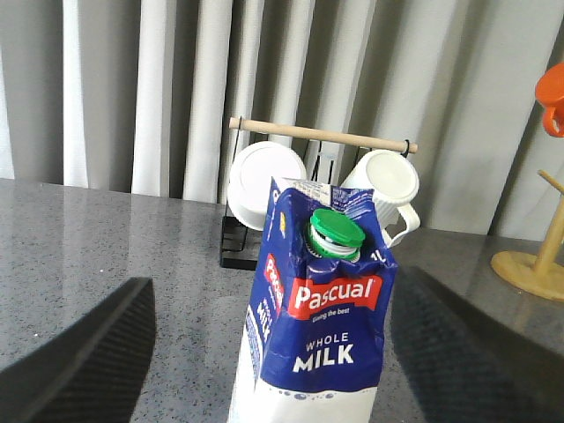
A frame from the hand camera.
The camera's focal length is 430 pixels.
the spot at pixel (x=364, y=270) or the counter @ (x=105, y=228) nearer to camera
Closer: the spot at pixel (x=364, y=270)
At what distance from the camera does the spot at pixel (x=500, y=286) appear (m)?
About 0.609 m from the camera.
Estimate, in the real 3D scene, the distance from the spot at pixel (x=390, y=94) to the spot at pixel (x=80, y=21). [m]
0.469 m
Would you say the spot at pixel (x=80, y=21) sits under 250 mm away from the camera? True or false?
false
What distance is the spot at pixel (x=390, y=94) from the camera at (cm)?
Close to 69.7 cm.
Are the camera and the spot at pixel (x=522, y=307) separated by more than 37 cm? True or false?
true
